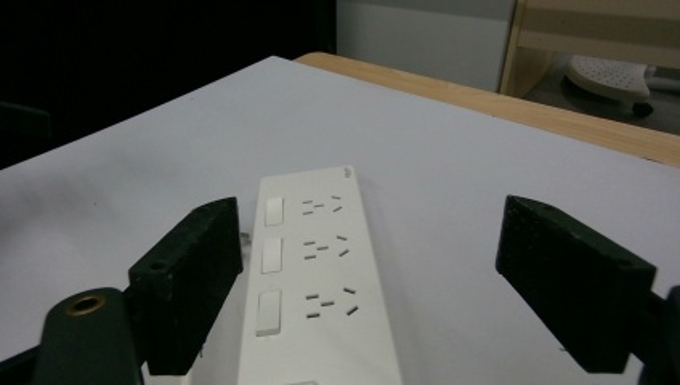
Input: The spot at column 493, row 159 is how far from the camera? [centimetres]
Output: That's 33.4 centimetres.
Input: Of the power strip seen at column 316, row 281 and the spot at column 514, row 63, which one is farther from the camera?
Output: The spot at column 514, row 63 is farther.
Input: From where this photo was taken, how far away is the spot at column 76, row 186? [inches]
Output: It's about 14.7 inches away.
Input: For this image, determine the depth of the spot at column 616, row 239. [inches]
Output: The spot at column 616, row 239 sits about 9.8 inches away.
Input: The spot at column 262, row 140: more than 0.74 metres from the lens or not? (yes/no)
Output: No.
